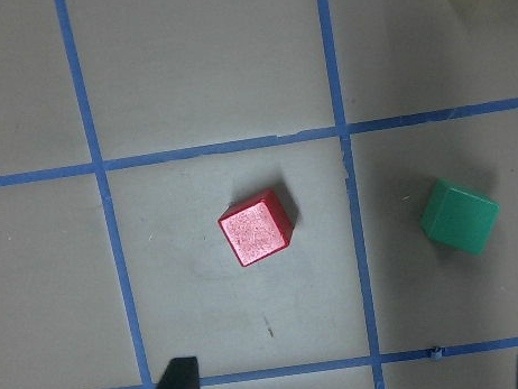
On the horizontal interval spanning the centers of the red block @ 257,227 and the green cube @ 459,216, which end, right or left, is the green cube @ 459,216 at? Right.
If I poke the left side of the red block @ 257,227, as seen in the image, does it move closer to the green cube @ 459,216? Yes.
